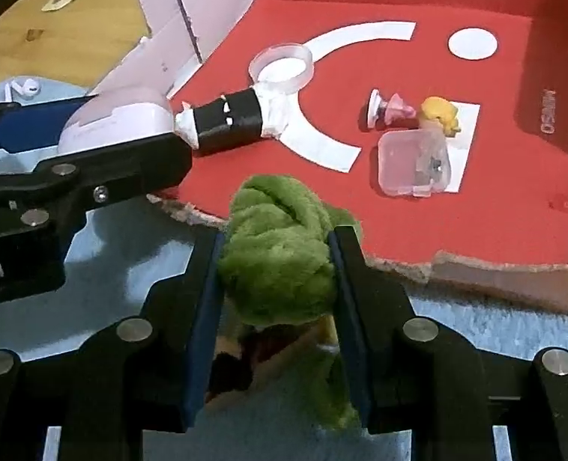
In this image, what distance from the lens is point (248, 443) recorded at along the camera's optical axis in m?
0.173

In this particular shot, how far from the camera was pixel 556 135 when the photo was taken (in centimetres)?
20.7

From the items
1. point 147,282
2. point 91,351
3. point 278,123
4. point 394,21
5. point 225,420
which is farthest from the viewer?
point 394,21

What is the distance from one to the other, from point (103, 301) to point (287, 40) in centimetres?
21.1

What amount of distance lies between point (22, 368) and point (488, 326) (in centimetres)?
16.3

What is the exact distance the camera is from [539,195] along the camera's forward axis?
191 millimetres

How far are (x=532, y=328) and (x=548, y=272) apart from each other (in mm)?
50

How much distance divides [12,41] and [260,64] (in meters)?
0.358

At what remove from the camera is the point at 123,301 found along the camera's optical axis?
0.220 meters

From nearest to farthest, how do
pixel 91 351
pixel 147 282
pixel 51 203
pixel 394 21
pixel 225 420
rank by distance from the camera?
1. pixel 91 351
2. pixel 51 203
3. pixel 225 420
4. pixel 147 282
5. pixel 394 21

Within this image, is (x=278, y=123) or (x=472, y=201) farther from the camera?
(x=278, y=123)

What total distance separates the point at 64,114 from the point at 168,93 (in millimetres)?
131

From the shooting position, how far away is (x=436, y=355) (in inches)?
2.92

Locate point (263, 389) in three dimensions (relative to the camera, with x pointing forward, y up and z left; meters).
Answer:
(0.183, -0.066, 0.008)

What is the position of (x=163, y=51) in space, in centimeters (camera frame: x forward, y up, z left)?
(28.2, 11.7, 8.0)

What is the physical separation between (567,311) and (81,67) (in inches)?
15.67

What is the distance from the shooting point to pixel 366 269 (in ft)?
0.329

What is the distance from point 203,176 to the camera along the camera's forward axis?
0.244m

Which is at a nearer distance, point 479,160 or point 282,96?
point 479,160

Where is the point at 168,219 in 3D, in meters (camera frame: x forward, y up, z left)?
(0.242, 0.005, 0.061)

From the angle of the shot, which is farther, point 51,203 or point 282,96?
point 282,96

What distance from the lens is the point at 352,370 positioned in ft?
0.281

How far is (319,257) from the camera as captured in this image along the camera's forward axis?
107mm
